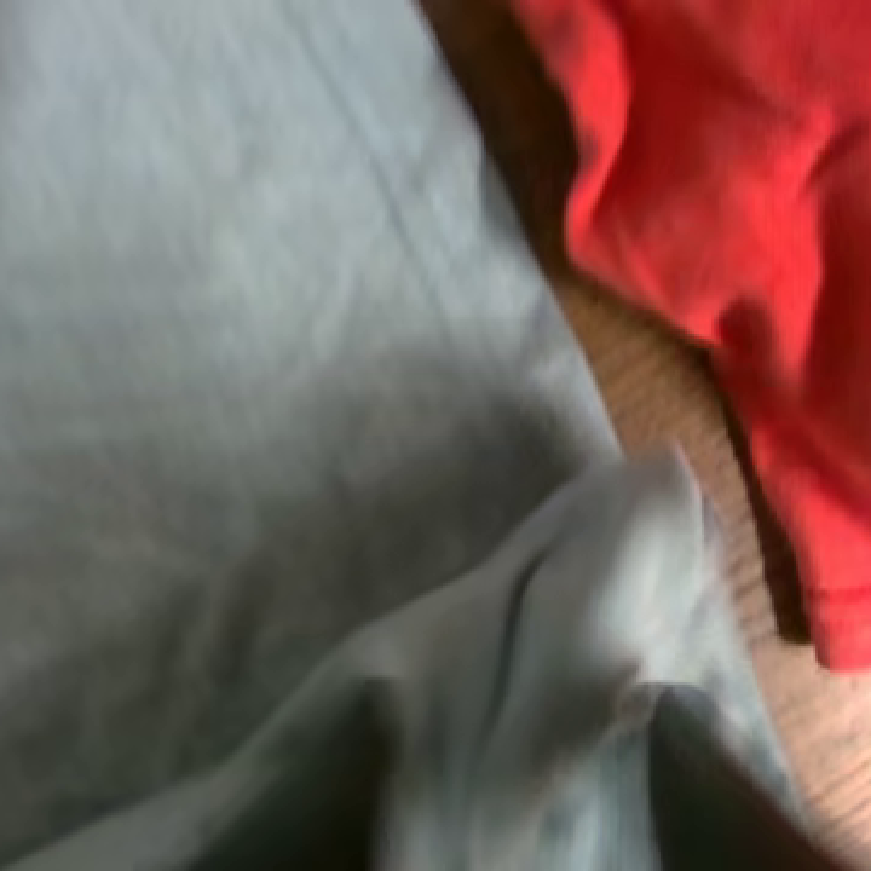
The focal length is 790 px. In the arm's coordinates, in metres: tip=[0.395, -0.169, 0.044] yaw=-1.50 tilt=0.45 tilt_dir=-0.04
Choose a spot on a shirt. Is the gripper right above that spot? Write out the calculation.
Shirt: at (110, 364)
Going straight down, the gripper lands at: (500, 633)
Offset right in the image ≈ -0.071 m
Offset up in the image ≈ 0.048 m
Image right, in the arm's axes = (cos(yaw), sin(yaw)) = (cos(-1.50), sin(-1.50)) = (0.071, -0.997)
Image up, in the arm's axes = (-sin(yaw), cos(yaw)) = (0.997, 0.071)
Move = offset right × image right + offset up × image up = -0.071 × (0.071, -0.997) + 0.048 × (0.997, 0.071) = (0.043, 0.074) m
New position = tip + move = (0.395, -0.169) + (0.043, 0.074) = (0.438, -0.095) m
Length of the move = √(0.043² + 0.074²) = 0.086 m
Lined up (within 0.02 m)? 0.086 ≥ 0.02, so no
